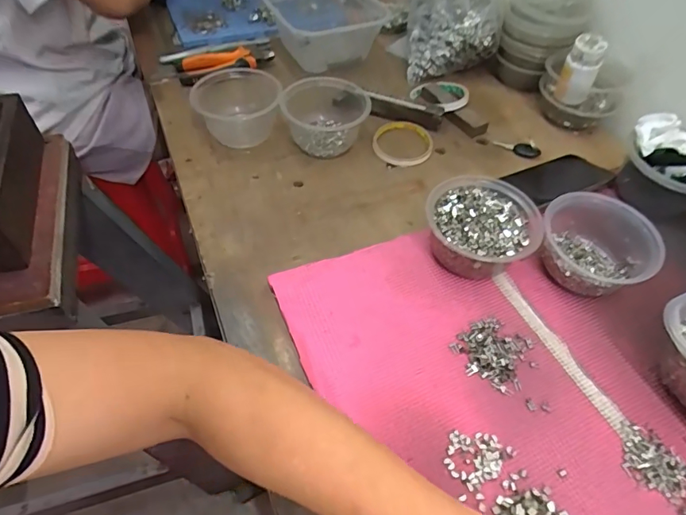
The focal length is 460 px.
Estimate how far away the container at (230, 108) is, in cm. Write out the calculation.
Edge pixels: (189, 100), (279, 100)
Physical size ~ 12.3 cm
Apparent size = 279 - 189 = 90 px
Depth = focal length * physical size / apparent size = 460 * 12.3 / 90 = 62.9 cm
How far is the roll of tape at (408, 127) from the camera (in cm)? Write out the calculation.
Edge pixels: (371, 144), (433, 144)
Physical size ~ 8.5 cm
Apparent size = 433 - 371 = 62 px
Depth = focal length * physical size / apparent size = 460 * 8.5 / 62 = 63.1 cm
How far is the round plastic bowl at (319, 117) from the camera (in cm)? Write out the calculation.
Edge pixels: (280, 106), (371, 106)
Physical size ~ 12.5 cm
Apparent size = 371 - 280 = 91 px
Depth = focal length * physical size / apparent size = 460 * 12.5 / 91 = 63.2 cm
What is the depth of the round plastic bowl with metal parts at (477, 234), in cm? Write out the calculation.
Edge pixels: (429, 227), (543, 227)
Physical size ~ 12.3 cm
Apparent size = 543 - 429 = 114 px
Depth = focal length * physical size / apparent size = 460 * 12.3 / 114 = 49.6 cm
